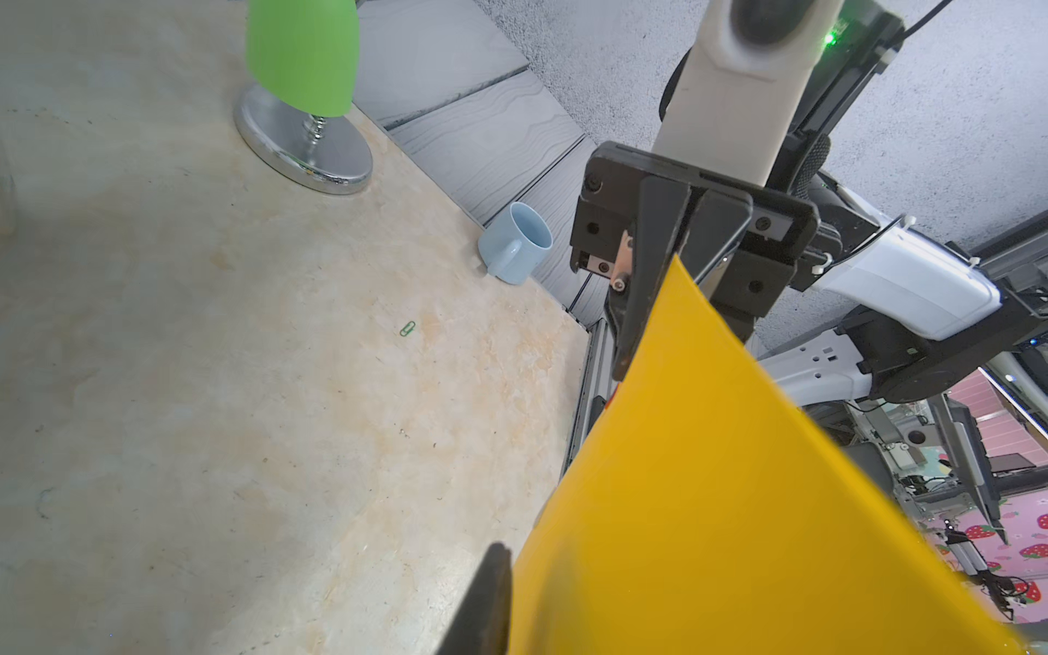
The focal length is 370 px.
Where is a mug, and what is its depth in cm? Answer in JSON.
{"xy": [514, 244], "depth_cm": 55.5}
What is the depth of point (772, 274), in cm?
16.4
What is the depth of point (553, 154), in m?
0.628
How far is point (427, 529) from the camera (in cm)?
34.3
